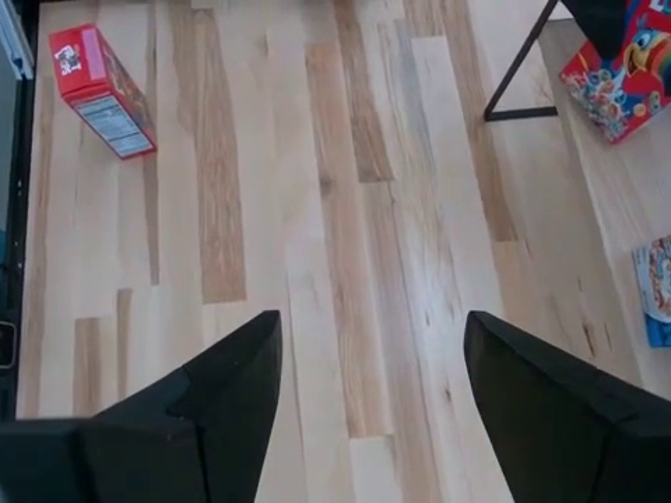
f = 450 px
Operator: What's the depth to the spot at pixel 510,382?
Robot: 8.3cm.
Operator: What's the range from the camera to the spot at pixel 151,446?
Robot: 4.6cm.
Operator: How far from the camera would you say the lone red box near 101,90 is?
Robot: 40.0cm.
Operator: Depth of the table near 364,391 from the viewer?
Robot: 44.6cm.
